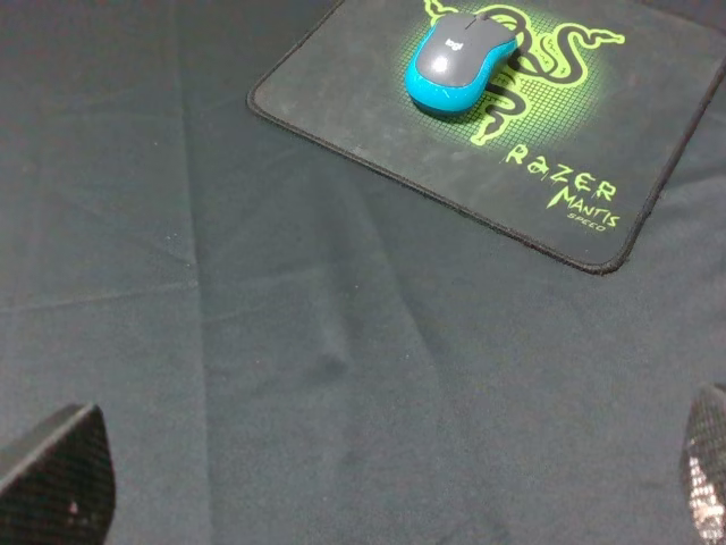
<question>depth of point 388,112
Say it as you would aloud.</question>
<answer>forty-six centimetres</answer>
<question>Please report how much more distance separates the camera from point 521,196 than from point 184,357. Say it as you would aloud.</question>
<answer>six centimetres</answer>
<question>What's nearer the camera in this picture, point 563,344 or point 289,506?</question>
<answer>point 289,506</answer>
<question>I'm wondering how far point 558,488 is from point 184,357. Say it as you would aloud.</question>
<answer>twenty centimetres</answer>
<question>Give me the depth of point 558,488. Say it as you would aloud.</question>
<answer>thirty-three centimetres</answer>
